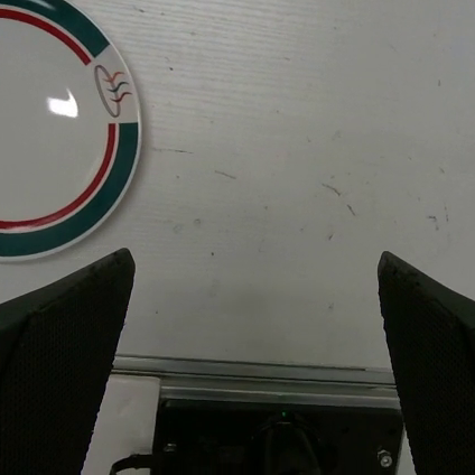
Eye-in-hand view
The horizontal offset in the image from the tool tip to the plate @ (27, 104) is 160 mm to the left.
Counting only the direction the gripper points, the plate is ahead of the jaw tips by 159 mm.
